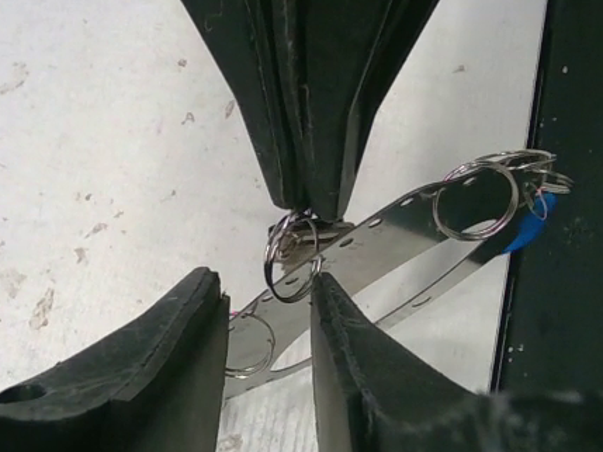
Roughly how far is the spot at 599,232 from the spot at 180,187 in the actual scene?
About 20.8cm
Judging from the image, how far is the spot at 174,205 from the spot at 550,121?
About 19.6cm
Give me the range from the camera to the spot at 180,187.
About 32.6cm
